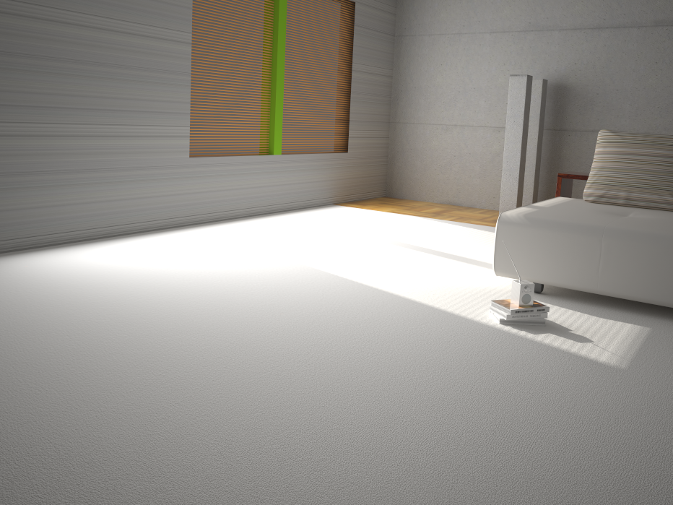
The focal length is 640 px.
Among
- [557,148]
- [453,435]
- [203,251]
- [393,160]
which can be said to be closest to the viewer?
[453,435]

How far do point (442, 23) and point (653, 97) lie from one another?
2849 mm

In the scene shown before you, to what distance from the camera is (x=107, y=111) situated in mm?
5207

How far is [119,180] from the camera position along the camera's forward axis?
5432 millimetres

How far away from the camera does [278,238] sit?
578 centimetres

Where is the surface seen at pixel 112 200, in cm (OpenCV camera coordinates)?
(-192, -44, 541)

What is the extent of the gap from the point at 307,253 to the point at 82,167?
196cm

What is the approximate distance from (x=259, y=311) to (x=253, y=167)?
11.4 feet

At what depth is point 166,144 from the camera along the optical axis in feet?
19.0

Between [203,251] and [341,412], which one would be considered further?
[203,251]

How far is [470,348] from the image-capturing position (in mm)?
3227

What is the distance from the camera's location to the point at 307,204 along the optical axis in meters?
7.77

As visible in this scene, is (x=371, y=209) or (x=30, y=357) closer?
(x=30, y=357)

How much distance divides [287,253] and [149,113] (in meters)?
1.82

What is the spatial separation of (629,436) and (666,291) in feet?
5.64

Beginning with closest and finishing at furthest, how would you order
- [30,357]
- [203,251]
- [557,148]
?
[30,357] < [203,251] < [557,148]

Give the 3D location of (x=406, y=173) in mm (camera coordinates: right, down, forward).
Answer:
(999, -1140, 9109)

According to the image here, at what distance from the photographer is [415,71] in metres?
8.79

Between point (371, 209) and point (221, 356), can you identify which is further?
point (371, 209)

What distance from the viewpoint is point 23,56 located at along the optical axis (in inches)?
179

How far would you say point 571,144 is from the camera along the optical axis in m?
7.78

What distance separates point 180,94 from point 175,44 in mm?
453

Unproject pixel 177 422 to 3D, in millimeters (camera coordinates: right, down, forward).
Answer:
(-565, 601, 2329)
